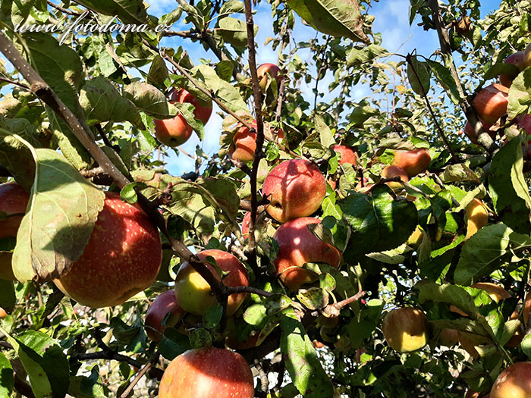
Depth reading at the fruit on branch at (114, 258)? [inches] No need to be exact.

That's 15 in.

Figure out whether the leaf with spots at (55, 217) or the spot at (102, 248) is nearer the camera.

The leaf with spots at (55, 217), it seems.

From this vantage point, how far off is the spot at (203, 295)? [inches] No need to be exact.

I'd estimate 19 in.

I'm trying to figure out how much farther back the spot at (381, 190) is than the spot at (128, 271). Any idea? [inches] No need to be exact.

The spot at (381, 190) is farther by 4 in.

